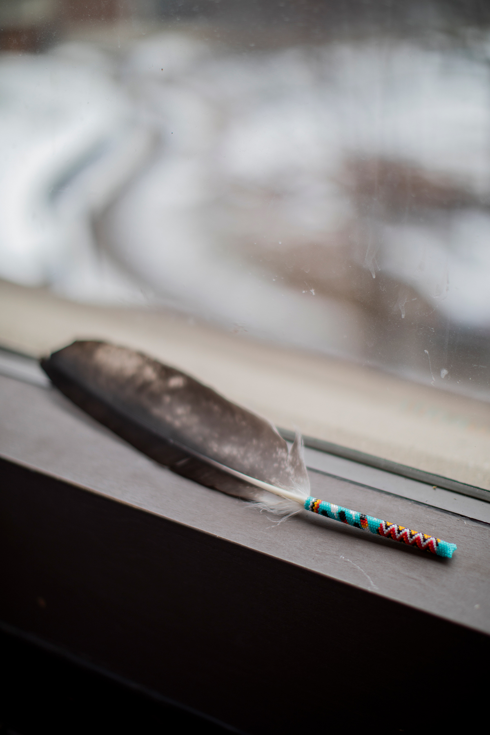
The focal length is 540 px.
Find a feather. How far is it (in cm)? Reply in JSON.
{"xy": [203, 433], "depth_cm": 36.4}
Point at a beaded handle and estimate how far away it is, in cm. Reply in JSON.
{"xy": [381, 528], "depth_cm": 29.8}
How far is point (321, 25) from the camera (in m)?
0.329
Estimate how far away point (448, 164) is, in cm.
31.5
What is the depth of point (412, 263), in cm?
33.2
